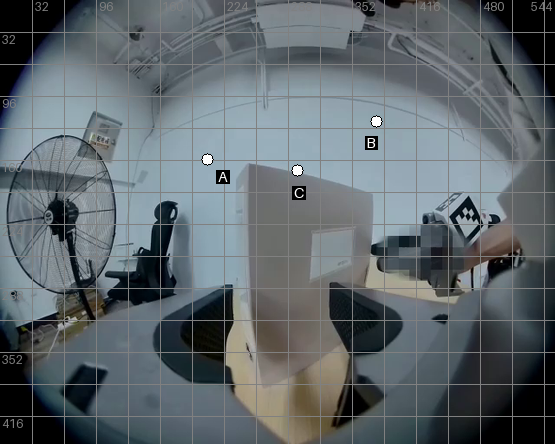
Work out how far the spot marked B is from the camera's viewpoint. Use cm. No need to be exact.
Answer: 83
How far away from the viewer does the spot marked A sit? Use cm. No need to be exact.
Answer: 107
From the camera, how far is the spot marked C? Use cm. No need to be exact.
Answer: 95
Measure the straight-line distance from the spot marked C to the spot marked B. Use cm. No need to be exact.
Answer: 89
